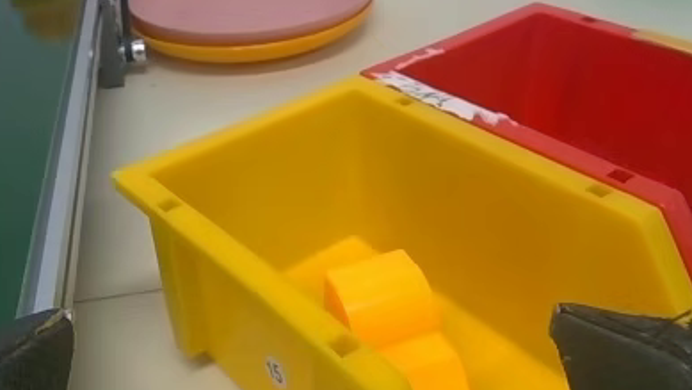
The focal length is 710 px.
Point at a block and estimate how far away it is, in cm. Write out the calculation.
Position in the image: (383, 298)
Edge pixels: (366, 260), (392, 342)
Apparent span = sqrt((392 - 366)**2 + (342 - 260)**2) = 86 px
True span ~ 3.0 cm
Depth = focal length * true span / apparent span = 710 * 3.0 / 86 = 24.8 cm
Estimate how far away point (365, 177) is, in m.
0.31
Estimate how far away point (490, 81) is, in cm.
34.5
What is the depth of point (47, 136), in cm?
30.3
